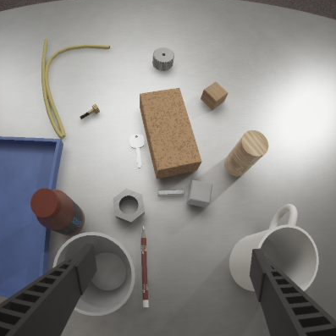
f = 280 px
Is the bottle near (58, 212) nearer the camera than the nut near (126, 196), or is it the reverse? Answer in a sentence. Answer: Out of the bottle near (58, 212) and the nut near (126, 196), closest to the camera is the bottle.
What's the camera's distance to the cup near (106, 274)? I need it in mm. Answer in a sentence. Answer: The cup near (106, 274) has a depth from the camera of 334 mm.
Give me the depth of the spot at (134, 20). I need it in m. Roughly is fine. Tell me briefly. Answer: The depth of the spot at (134, 20) is 0.49 m.
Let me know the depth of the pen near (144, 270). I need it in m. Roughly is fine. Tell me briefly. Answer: The pen near (144, 270) is at a depth of 0.34 m.
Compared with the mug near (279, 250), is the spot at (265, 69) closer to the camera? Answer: nope
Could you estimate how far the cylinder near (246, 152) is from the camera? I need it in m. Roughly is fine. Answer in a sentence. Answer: In this image, the depth of the cylinder near (246, 152) is roughly 0.33 m.
